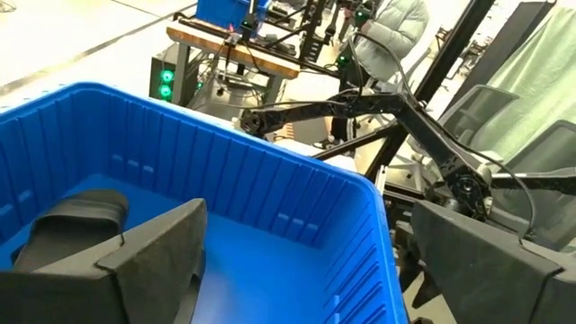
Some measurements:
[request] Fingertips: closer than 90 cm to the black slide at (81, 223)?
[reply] yes
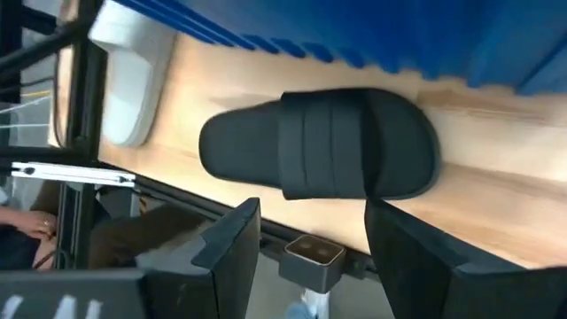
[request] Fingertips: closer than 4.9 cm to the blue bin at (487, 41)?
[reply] no
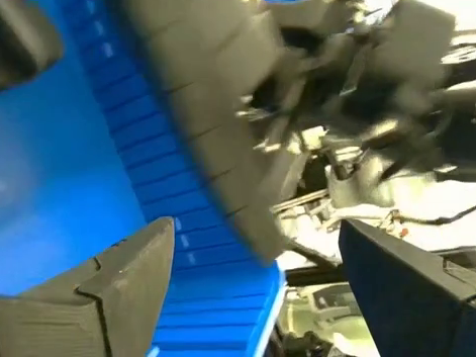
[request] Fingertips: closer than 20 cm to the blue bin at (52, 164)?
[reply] no
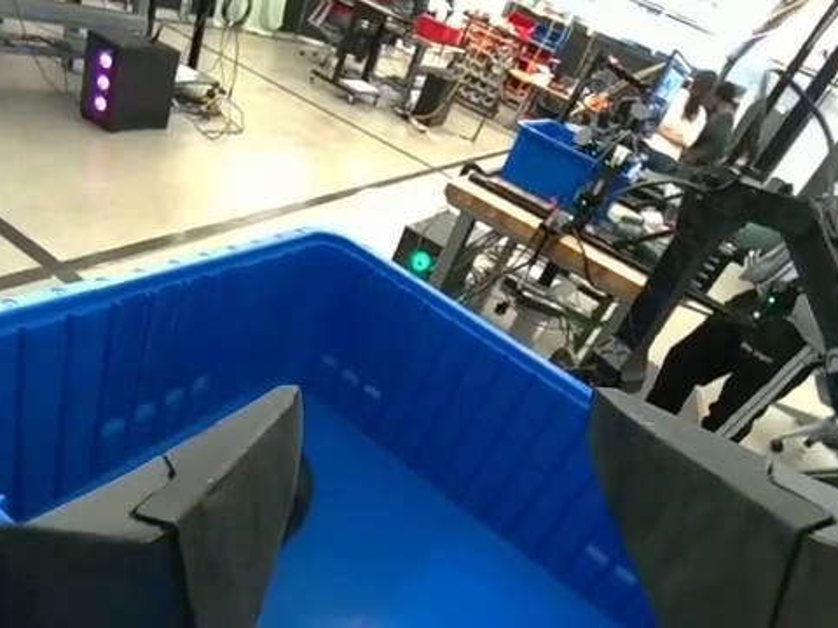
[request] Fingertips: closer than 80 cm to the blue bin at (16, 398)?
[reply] yes
